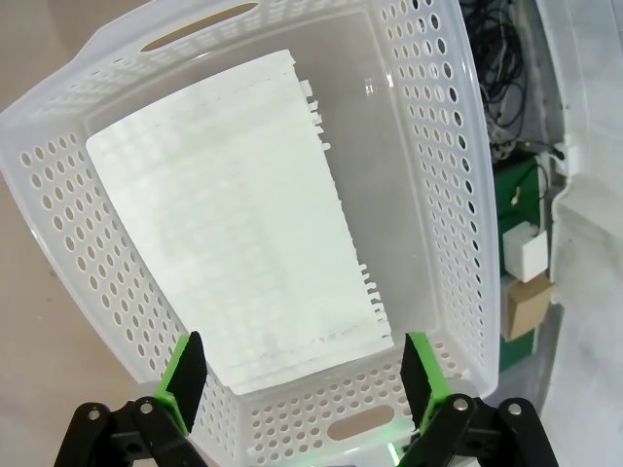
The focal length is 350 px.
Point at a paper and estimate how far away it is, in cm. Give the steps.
Pixel: (235, 244)
Edge pixels: (154, 278), (337, 195)
Span in pixels = √((337 - 154)² + (278 - 195)²) = 201 px
Physical span ≈ 13.4 cm
Depth = focal length · physical span / span in pixels = 350 · 13.4 / 201 = 23.3 cm
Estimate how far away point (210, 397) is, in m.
0.242
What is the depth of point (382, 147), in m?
0.214
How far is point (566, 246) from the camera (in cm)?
126.9
